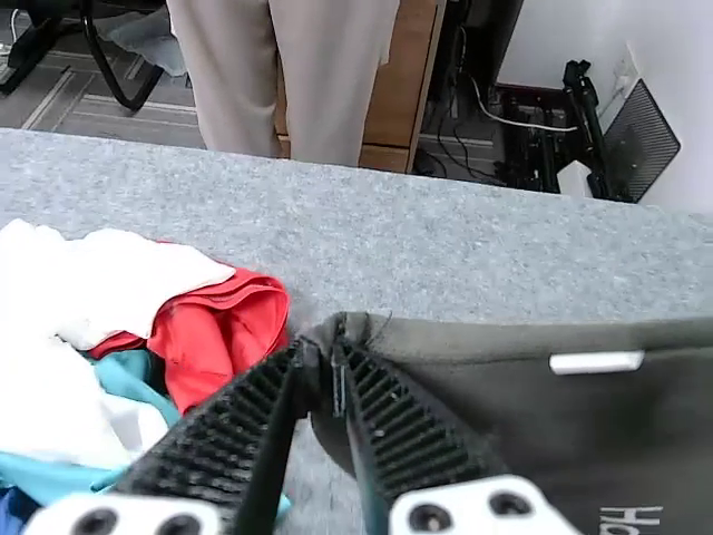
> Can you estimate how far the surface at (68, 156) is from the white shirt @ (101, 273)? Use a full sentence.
From the white shirt @ (101, 273) to the surface at (68, 156) it is 26.4 cm.
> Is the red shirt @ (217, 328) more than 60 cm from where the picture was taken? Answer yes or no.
No.
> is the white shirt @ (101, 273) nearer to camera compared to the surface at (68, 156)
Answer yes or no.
Yes.
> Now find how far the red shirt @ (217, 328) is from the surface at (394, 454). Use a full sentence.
The surface at (394, 454) and the red shirt @ (217, 328) are 31.4 cm apart.
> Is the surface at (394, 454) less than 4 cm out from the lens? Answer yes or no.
No.
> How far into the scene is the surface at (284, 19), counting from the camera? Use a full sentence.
The distance between the lens and the surface at (284, 19) is 73.2 cm.
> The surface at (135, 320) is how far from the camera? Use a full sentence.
The surface at (135, 320) sits 36.9 cm from the camera.
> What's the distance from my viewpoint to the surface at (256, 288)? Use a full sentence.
Along the camera's viewing axis, the surface at (256, 288) is 40.4 cm out.
